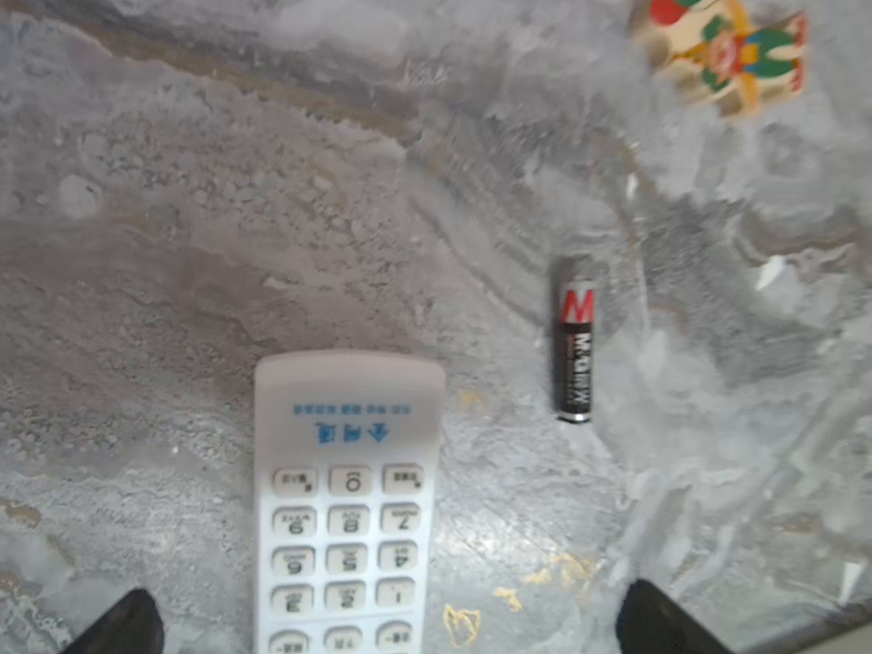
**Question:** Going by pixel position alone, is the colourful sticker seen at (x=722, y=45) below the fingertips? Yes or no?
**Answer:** no

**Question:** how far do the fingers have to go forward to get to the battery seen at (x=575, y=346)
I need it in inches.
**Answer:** ~2.6 inches

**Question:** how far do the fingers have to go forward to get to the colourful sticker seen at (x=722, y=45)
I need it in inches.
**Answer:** ~3.8 inches

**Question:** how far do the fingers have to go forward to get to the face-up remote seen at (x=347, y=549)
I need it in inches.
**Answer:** ~1.1 inches

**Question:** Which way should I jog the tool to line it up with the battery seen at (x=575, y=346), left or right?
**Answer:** right

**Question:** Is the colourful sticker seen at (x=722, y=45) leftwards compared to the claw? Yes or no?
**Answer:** no

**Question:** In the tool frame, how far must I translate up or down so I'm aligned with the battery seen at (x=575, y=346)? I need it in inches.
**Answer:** 0.9 inches up

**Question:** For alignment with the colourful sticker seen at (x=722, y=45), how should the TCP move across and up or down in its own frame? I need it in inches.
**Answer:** 3.9 inches right; 3.9 inches up

